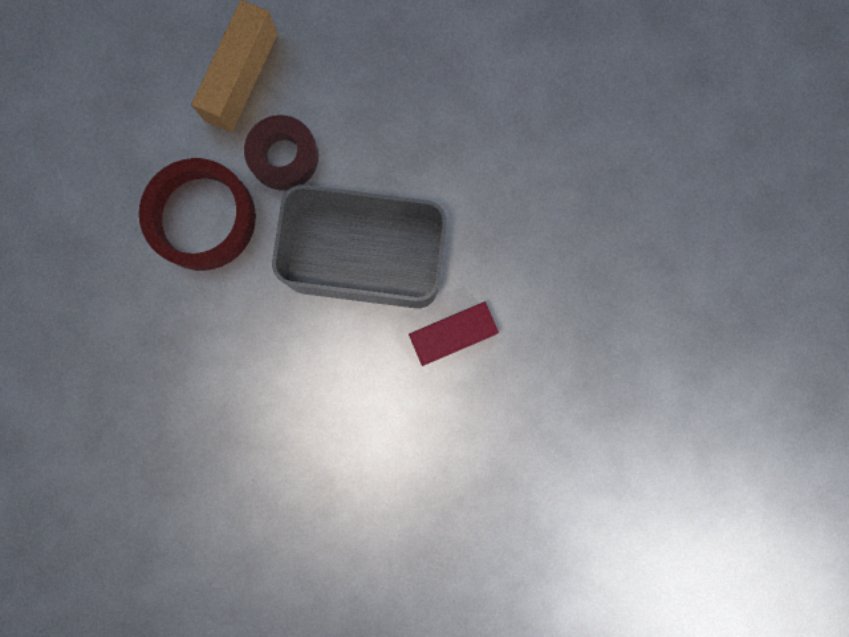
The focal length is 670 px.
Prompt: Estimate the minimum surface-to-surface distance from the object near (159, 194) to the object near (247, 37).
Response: about 3.6 centimetres

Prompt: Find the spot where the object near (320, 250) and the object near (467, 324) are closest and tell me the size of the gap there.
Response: about 1.9 centimetres

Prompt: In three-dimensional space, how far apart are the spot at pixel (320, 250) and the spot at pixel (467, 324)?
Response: about 15.5 centimetres

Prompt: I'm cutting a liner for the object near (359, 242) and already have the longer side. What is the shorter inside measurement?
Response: about 8.0 centimetres

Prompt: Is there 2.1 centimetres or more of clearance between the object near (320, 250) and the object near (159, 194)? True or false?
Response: true

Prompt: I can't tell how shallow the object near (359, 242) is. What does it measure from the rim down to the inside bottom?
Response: about 5.4 centimetres

